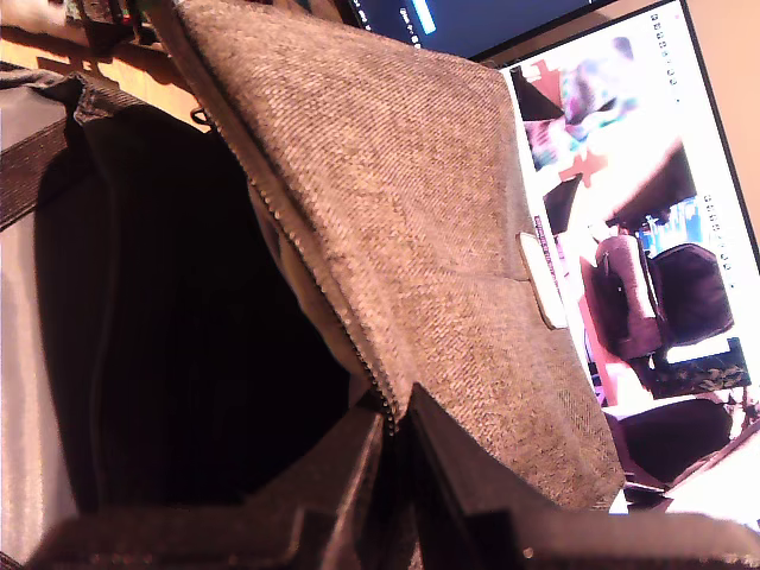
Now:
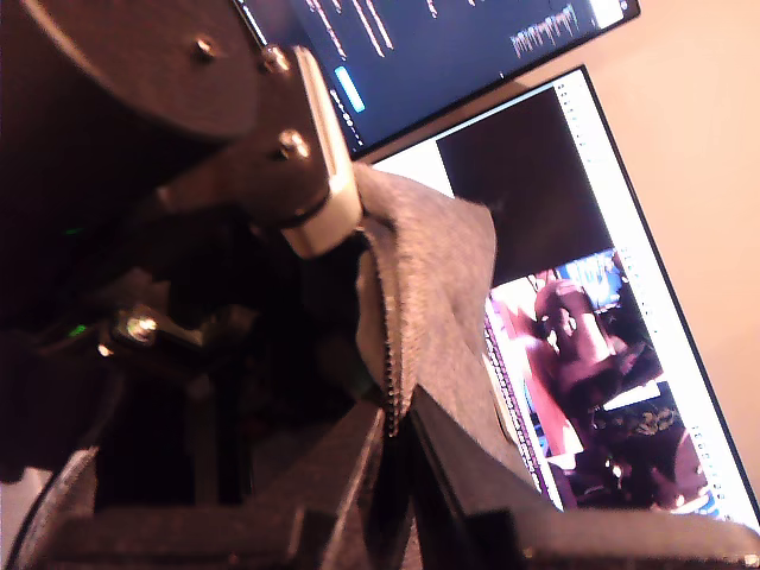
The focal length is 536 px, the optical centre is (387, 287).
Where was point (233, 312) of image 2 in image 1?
moved
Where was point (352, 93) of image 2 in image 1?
[424, 14]
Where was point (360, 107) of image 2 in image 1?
[430, 29]
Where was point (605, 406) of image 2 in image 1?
[668, 359]
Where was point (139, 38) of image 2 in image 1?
out of view
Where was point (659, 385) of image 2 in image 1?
[729, 341]
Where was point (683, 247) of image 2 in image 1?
out of view
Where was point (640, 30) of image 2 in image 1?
out of view
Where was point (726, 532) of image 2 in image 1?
on the gripper
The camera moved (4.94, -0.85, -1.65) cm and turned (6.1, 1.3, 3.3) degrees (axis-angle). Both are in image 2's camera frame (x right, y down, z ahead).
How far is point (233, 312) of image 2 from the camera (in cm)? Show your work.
In image 1: it moved, so can't triangulate
Estimated depth ~ 16.0 cm
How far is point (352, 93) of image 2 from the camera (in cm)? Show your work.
In image 1: (424, 14)
Lens distortion: small
Corrected for the turn = (424, 14) rotated by (-6.1, -1.3, -3.3) degrees = (397, 81)
Shift in x = 397 - 352 = 45 px
Pixels from centre = 397 - 387 = 10 px
Depth = (focal length * move right - pixels from centre * move ahead) / shift = (536 * 4.94 - 10 * (-1.65)) / 45 = (2647.84 - (-16.5)) / 45 = 2664.34 / 45 = 59.2 cm
